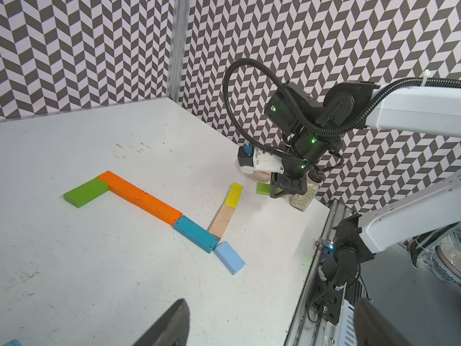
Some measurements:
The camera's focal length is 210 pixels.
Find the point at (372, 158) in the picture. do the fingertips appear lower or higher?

The fingertips are lower in the picture.

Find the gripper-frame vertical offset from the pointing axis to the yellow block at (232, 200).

It's 19 cm down.

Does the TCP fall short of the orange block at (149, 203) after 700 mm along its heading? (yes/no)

no

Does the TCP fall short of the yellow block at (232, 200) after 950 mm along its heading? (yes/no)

no

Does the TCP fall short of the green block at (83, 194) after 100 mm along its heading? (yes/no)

yes

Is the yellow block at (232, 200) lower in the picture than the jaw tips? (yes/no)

No.

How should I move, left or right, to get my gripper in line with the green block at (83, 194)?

The answer is left.

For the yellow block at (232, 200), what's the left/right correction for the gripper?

It's 7 cm to the left.

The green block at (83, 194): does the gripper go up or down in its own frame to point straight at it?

For pointing at the green block at (83, 194), the required vertical shift in gripper coordinates is down.

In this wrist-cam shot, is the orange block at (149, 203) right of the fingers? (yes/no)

no

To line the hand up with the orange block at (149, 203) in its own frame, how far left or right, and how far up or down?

Move 23 cm to the left and 14 cm down.

